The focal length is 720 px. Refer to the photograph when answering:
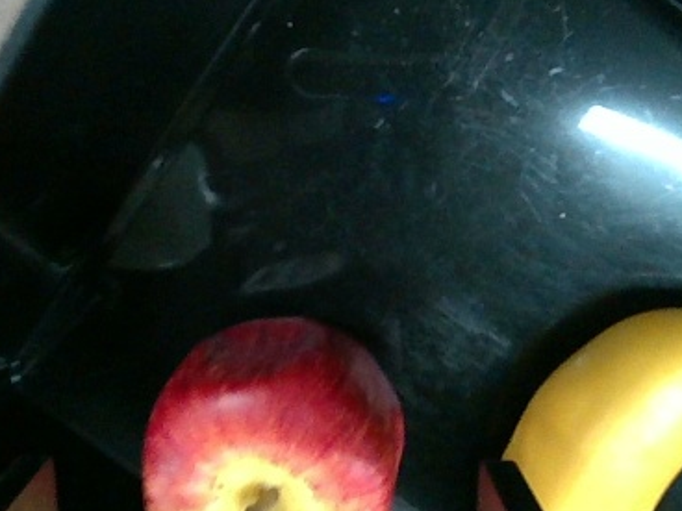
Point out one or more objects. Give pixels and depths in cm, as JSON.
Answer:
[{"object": "tray floor", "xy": [492, 167], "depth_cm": 21.4}]

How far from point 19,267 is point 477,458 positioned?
0.152 meters

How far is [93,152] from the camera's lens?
7.09 inches

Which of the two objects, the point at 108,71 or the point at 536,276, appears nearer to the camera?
the point at 108,71

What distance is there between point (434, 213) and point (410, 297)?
0.090 ft

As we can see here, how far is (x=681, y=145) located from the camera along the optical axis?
20.9 centimetres

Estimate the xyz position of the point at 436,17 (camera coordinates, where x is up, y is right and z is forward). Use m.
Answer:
(0.068, 0.027, 0.204)

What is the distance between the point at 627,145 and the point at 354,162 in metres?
0.079

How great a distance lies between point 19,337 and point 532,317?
16.4 cm

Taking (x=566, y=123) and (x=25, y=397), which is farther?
(x=25, y=397)

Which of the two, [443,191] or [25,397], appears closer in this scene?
[443,191]

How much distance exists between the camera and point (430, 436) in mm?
236

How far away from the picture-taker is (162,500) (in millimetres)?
174

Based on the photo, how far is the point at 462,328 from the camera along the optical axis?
227 mm

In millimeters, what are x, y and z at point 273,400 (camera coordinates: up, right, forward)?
(-34, -16, 168)

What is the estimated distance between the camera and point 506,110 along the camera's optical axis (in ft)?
0.687

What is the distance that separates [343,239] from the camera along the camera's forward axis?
222 millimetres

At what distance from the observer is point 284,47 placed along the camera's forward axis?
20.9 cm
